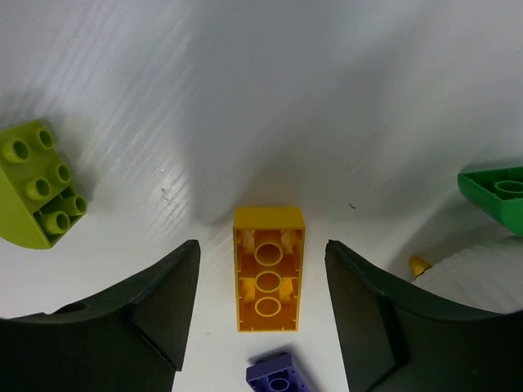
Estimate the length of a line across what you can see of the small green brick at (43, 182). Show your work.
True span ≈ 5.1 cm
Opposite edges: (43, 126), (43, 248)
Apparent span = 248 − 126 = 122 px
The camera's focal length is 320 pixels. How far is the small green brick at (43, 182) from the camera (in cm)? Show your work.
Depth = focal length × true span ÷ apparent span = 320 × 5.1 ÷ 122 = 13.4 cm
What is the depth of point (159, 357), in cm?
9.2
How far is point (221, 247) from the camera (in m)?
0.168
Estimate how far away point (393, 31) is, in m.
0.126
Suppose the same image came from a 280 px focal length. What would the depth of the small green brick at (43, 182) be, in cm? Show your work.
Depth = focal length × true span ÷ apparent span = 280 × 5.1 ÷ 122 = 11.7 cm
